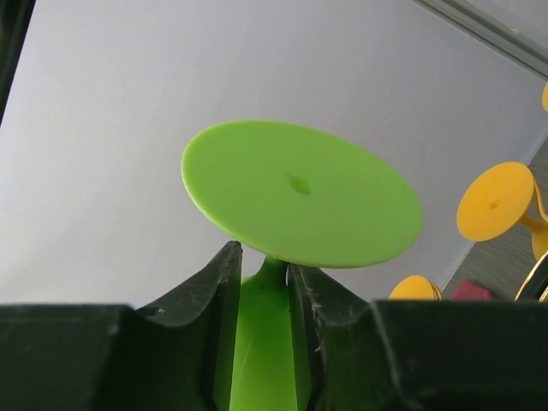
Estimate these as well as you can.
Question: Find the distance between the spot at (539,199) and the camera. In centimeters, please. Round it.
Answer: 25 centimeters

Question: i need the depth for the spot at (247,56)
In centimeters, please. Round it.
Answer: 62 centimeters

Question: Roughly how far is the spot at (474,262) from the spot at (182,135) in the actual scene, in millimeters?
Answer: 612 millimeters

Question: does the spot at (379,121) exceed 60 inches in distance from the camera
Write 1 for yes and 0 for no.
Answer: 0

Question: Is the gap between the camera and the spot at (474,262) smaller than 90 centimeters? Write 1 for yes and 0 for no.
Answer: 1

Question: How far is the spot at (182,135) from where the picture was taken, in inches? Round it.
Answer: 26 inches

